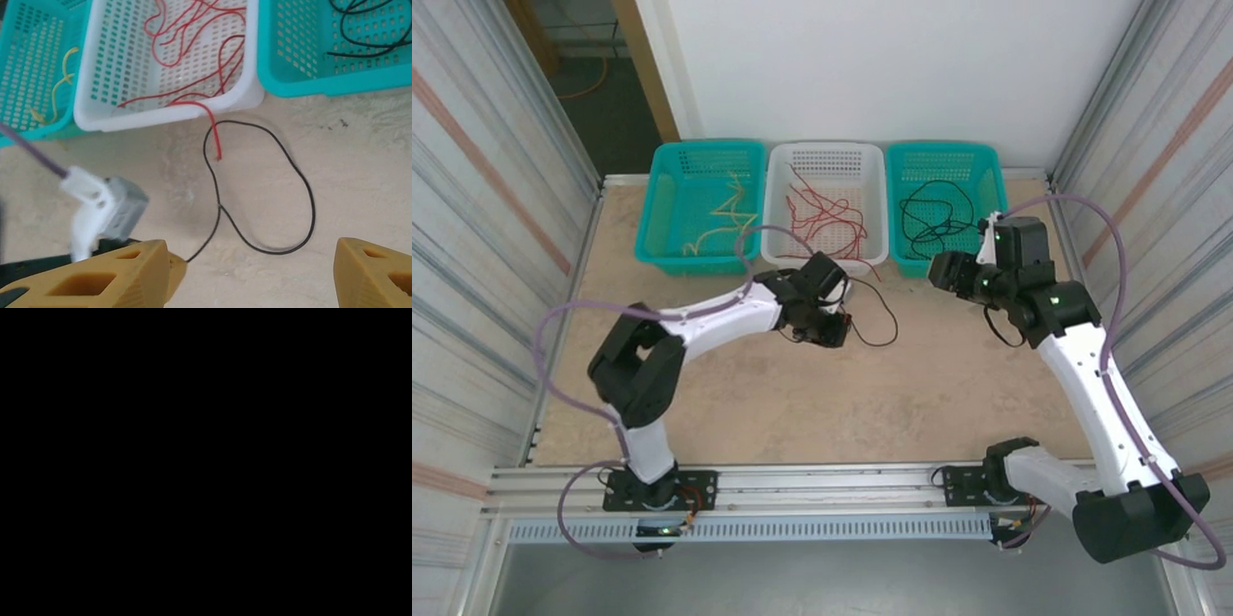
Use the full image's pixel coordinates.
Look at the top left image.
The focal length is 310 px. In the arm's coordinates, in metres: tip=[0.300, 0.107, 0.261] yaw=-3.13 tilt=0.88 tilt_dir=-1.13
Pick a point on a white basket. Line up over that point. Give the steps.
White basket: at (180, 114)
Spot straight below the gripper: (368, 245)
Offset right in the image ≈ -0.154 m
Offset up in the image ≈ 0.127 m
Image right, in the arm's axes = (cos(yaw), sin(yaw)) = (cos(-3.13), sin(-3.13)) = (-1.000, -0.012)
Image up, in the arm's axes = (-sin(yaw), cos(yaw)) = (0.012, -1.000)
Move = offset right × image right + offset up × image up = -0.154 × (-1.000, -0.012) + 0.127 × (0.012, -1.000) = (0.156, -0.125) m
Target = tip + move = (0.300, 0.107) + (0.156, -0.125) = (0.456, -0.018) m
Length of the move = √(0.156² + (-0.125)²) = 0.200 m
Lined up to begin with (within 0.02 m)? 0.200 ≥ 0.02, so no
